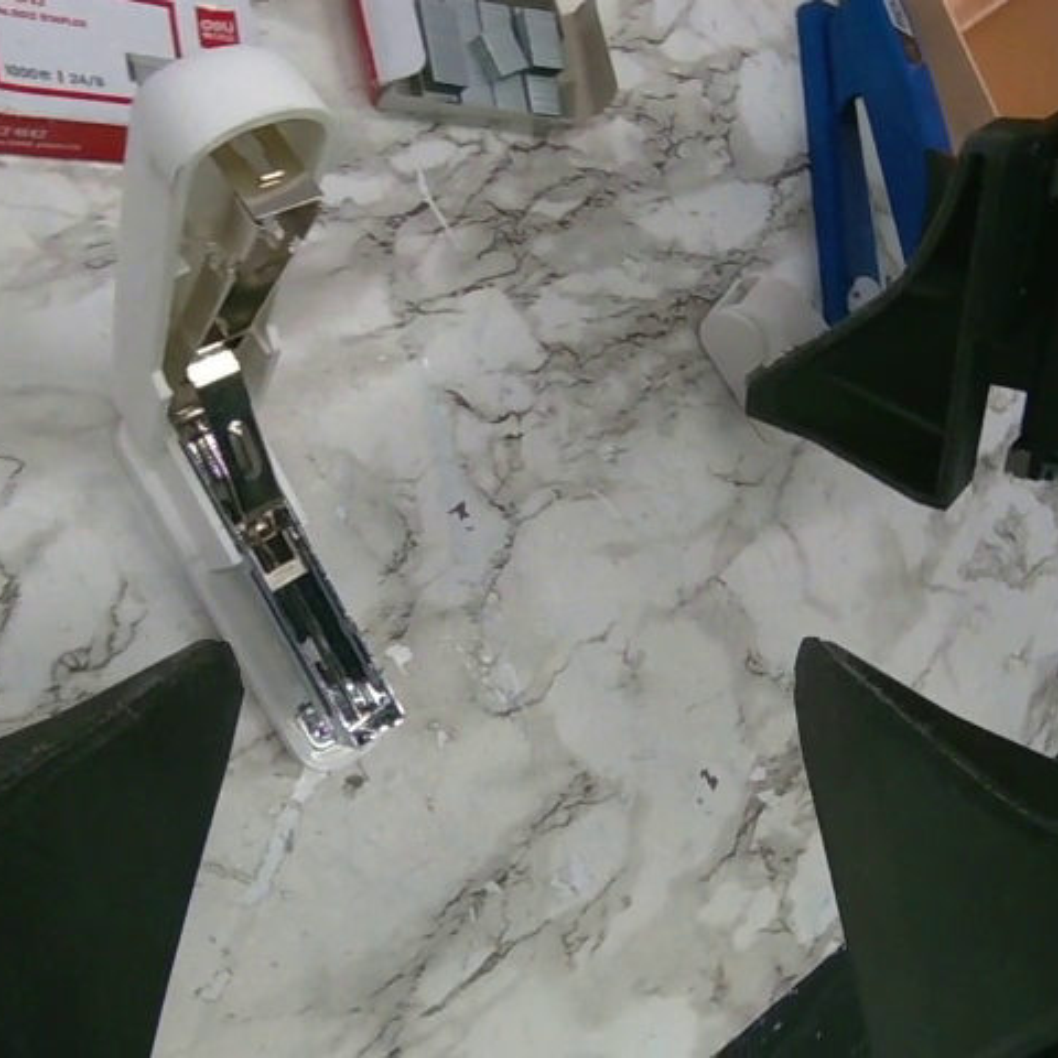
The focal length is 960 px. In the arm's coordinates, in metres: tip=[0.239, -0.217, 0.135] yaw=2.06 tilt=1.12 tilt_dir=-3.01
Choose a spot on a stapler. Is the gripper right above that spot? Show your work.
Stapler: at (230, 120)
Spot straight below the gripper: (286, 664)
Error right in the picture ≈ -0.046 m
Error up in the picture ≈ 0.078 m
Picture right, in the arm's axes = (cos(yaw), sin(yaw)) = (cos(2.06), sin(2.06)) = (-0.470, 0.883)
Picture up, in the arm's axes = (-sin(yaw), cos(yaw)) = (-0.883, -0.470)
Move = error right · picture right + error up · picture up = -0.046 · (-0.470, 0.883) + 0.078 · (-0.883, -0.470) = (-0.047, -0.077) m
Goal = tip + move = (0.239, -0.217) + (-0.047, -0.077) = (0.192, -0.294) m
Length of the move = √((-0.047)² + (-0.077)²) = 0.090 m
Lined up (within 0.02 m)? 0.090 ≥ 0.02, so no
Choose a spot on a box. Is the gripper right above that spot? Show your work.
Box: at (527, 82)
Spot straight below the gripper: (286, 664)
Error right in the picture ≈ 0.077 m
Error up in the picture ≈ 0.185 m
Picture right, in the arm's axes = (cos(yaw), sin(yaw)) = (cos(2.06), sin(2.06)) = (-0.470, 0.883)
Picture up, in the arm's axes = (-sin(yaw), cos(yaw)) = (-0.883, -0.470)
Move = error right · picture right + error up · picture up = 0.077 · (-0.470, 0.883) + 0.185 · (-0.883, -0.470) = (-0.200, -0.019) m
Goal = tip + move = (0.239, -0.217) + (-0.200, -0.019) = (0.039, -0.236) m
Length of the move = √((-0.200)² + (-0.019)²) = 0.201 m
Lined up (within 0.02 m)? 0.201 ≥ 0.02, so no
